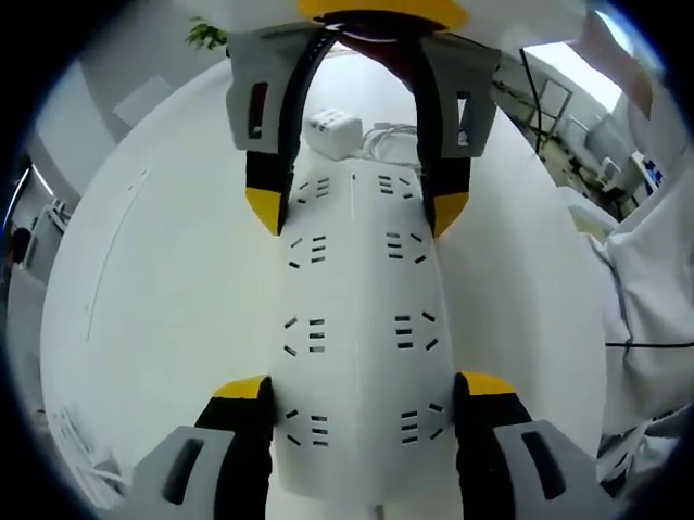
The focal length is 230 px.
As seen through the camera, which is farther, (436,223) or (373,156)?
(373,156)

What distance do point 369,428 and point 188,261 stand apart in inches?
6.98

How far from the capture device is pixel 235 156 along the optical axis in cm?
21.8

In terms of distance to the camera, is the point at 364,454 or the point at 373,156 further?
the point at 373,156

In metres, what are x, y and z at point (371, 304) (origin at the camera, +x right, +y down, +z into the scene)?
(0.011, 0.020, 0.102)

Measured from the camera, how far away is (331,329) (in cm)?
9.8

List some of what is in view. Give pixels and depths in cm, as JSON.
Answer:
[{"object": "desk", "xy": [163, 293], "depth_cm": 14.6}]

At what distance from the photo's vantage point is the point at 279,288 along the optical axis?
0.376 feet

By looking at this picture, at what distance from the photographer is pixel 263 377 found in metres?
0.09

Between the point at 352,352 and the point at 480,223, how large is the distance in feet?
0.46

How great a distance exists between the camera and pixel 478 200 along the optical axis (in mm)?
168

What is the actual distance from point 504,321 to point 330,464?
0.13 m

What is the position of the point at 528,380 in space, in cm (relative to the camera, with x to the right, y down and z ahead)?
(11.9, 7.8, 10.0)

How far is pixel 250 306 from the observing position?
13.8cm

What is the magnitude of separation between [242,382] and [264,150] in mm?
106

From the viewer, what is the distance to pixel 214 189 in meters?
0.20

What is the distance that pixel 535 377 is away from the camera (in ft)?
0.33

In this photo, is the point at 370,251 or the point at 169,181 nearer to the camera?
the point at 370,251
